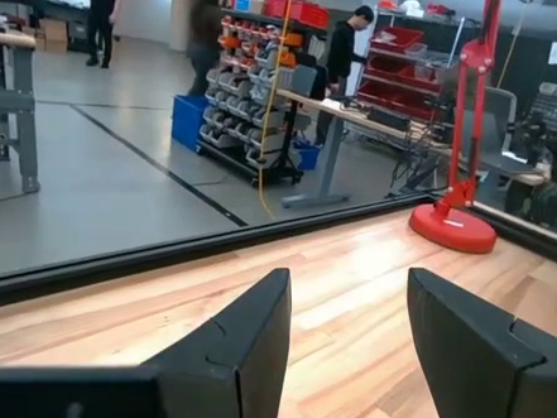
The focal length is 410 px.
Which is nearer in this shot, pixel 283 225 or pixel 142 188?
pixel 283 225

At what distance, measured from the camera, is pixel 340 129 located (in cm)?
297.5

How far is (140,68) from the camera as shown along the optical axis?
5895 millimetres

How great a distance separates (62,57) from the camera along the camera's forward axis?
231.59 inches

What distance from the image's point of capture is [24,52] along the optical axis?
7.260ft

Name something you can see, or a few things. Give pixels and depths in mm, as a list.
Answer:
- lamp (462,221): 687 mm

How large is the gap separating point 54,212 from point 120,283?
2.22 meters

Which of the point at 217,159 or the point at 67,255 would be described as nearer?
the point at 67,255

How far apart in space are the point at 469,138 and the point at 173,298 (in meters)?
0.54

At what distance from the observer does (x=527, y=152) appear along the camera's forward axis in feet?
7.25

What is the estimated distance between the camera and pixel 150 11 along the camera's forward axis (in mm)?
5679

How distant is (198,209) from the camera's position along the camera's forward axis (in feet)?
8.97

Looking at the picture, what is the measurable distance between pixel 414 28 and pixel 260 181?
3109 mm

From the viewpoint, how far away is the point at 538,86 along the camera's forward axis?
406.7 cm

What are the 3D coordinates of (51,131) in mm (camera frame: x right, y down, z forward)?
(-1901, -646, 3615)

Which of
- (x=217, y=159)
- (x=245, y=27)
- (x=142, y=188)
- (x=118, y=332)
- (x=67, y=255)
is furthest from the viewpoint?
(x=217, y=159)

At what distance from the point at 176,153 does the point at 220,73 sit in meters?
0.81

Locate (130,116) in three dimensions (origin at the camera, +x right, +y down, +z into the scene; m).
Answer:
(-1.582, -0.993, 4.582)
